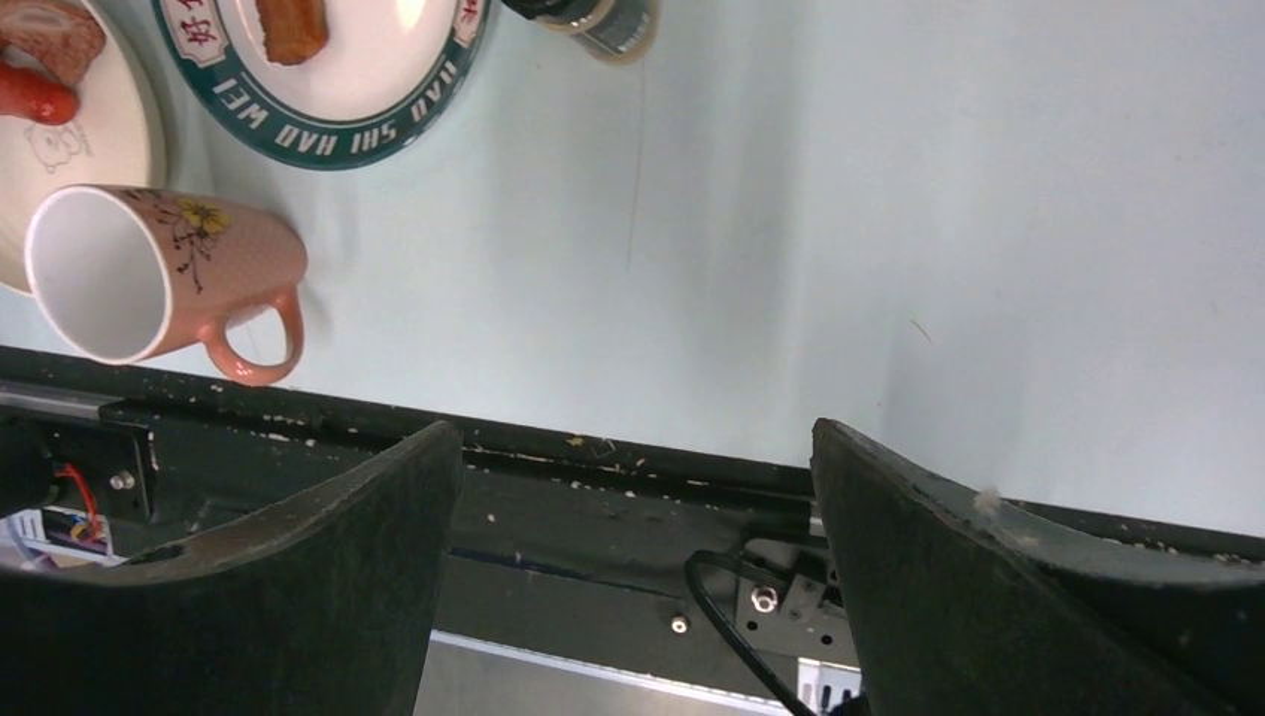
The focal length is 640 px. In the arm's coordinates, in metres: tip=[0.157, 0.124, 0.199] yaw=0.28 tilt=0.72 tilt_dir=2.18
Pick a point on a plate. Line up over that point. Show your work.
Plate: at (331, 112)
Going straight down, the gripper lands at: (738, 319)
Offset right in the image ≈ -0.220 m
Offset up in the image ≈ 0.107 m
Image right, in the arm's axes = (cos(yaw), sin(yaw)) = (cos(0.28), sin(0.28)) = (0.961, 0.276)
Image up, in the arm's axes = (-sin(yaw), cos(yaw)) = (-0.276, 0.961)
Move = offset right * image right + offset up * image up = -0.220 * (0.961, 0.276) + 0.107 * (-0.276, 0.961) = (-0.241, 0.042) m
Goal = tip + move = (0.157, 0.124) + (-0.241, 0.042) = (-0.084, 0.166) m
Length of the move = sqrt((-0.241)^2 + 0.042^2) = 0.245 m
Lined up already (within 0.02 m)? 0.245 >= 0.02, so no
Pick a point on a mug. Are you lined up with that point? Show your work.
Mug: at (221, 264)
Going straight down, the gripper lands at: (738, 319)
Offset right in the image ≈ -0.240 m
Offset up in the image ≈ 0.028 m
Image right, in the arm's axes = (cos(yaw), sin(yaw)) = (cos(0.28), sin(0.28)) = (0.961, 0.276)
Image up, in the arm's axes = (-sin(yaw), cos(yaw)) = (-0.276, 0.961)
Move = offset right * image right + offset up * image up = -0.240 * (0.961, 0.276) + 0.028 * (-0.276, 0.961) = (-0.238, -0.039) m
Goal = tip + move = (0.157, 0.124) + (-0.238, -0.039) = (-0.081, 0.085) m
Length of the move = sqrt((-0.238)^2 + (-0.039)^2) = 0.241 m
Lined up (within 0.02 m)? 0.241 >= 0.02, so no
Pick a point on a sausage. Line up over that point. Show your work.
Sausage: at (38, 100)
Going straight down, the gripper lands at: (738, 319)
Offset right in the image ≈ -0.403 m
Offset up in the image ≈ 0.117 m
Image right, in the arm's axes = (cos(yaw), sin(yaw)) = (cos(0.28), sin(0.28)) = (0.961, 0.276)
Image up, in the arm's axes = (-sin(yaw), cos(yaw)) = (-0.276, 0.961)
Move = offset right * image right + offset up * image up = -0.403 * (0.961, 0.276) + 0.117 * (-0.276, 0.961) = (-0.420, 0.001) m
Goal = tip + move = (0.157, 0.124) + (-0.420, 0.001) = (-0.263, 0.125) m
Length of the move = sqrt((-0.420)^2 + 0.001^2) = 0.420 m
Lined up already (within 0.02 m)? 0.420 >= 0.02, so no
